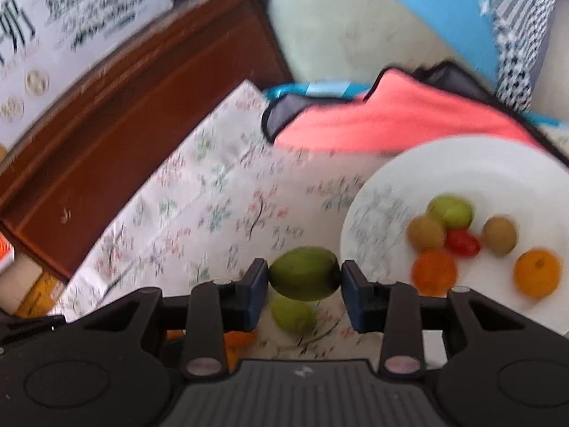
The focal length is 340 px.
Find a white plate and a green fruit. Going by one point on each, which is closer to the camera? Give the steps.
White plate: pixel (504, 176), depth ~ 25.1 cm
Green fruit: pixel (308, 272), depth ~ 13.6 cm
Depths: 13.6 < 25.1
Closer to the camera: green fruit
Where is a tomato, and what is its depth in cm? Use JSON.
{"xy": [459, 240], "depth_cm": 21.4}
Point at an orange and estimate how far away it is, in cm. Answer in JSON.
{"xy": [537, 270], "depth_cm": 16.7}
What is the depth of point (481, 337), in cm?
6.1
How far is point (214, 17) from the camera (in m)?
0.375
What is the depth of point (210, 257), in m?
0.308
